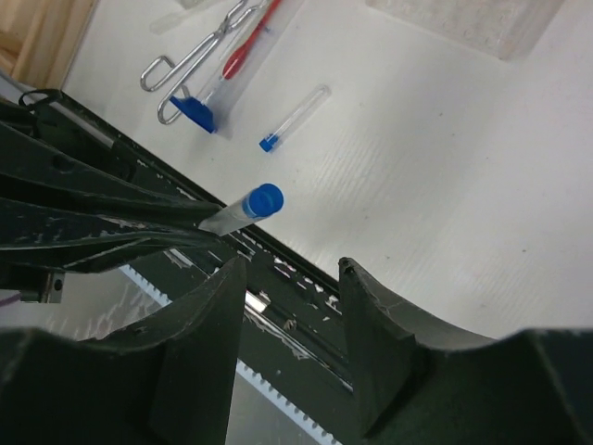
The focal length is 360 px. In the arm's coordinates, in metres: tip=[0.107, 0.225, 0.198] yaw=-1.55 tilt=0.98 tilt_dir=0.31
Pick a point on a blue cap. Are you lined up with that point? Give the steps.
Blue cap: at (188, 106)
Where the gripper would land if lowered straight down: (377, 247)
Gap right in the picture ≈ -0.170 m
Gap up in the picture ≈ 0.137 m
Picture right, in the arm's axes = (cos(yaw), sin(yaw)) = (cos(-1.55), sin(-1.55)) = (0.021, -1.000)
Picture up, in the arm's axes = (-sin(yaw), cos(yaw)) = (1.000, 0.021)
Move = gap right · picture right + gap up · picture up = -0.170 · (0.021, -1.000) + 0.137 · (1.000, 0.021) = (0.133, 0.173) m
Target = tip + move = (0.107, 0.225) + (0.133, 0.173) = (0.240, 0.398) m
Distance to move = √(0.133² + 0.173²) = 0.218 m
Lined up (within 0.02 m)? 0.218 ≥ 0.02, so no
